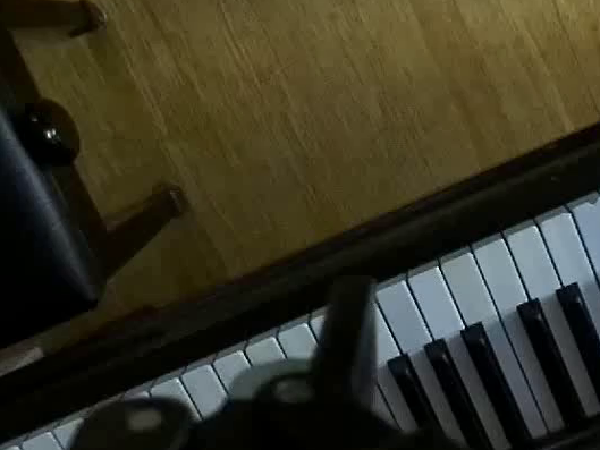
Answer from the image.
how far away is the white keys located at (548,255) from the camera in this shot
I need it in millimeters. about 524mm
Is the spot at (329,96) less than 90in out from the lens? yes
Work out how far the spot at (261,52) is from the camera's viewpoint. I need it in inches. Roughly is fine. about 50in
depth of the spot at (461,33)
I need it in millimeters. about 1208mm
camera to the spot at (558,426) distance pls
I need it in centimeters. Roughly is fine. about 55cm
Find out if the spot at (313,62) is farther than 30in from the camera yes
